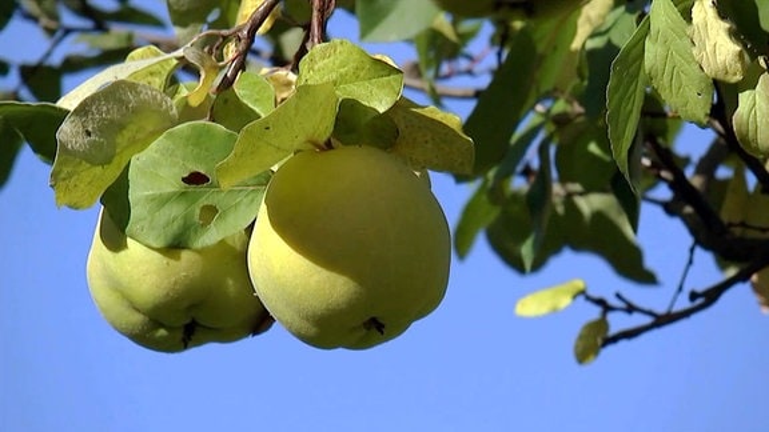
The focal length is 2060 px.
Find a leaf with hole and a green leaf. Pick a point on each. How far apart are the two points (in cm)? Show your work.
Leaf with hole: at (188, 190), depth ≈ 77.9 cm
Green leaf: at (626, 98), depth ≈ 80.9 cm
Difference across the image ≈ 17.3 cm
Depth difference = 80.9 - 77.9 = 3.0 cm
Total distance = √(difference across the image² + depth difference²) = √(17.3² + 3.0²) = 17.6 cm
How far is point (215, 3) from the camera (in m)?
1.017
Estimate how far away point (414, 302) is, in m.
0.745
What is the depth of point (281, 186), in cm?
74.3
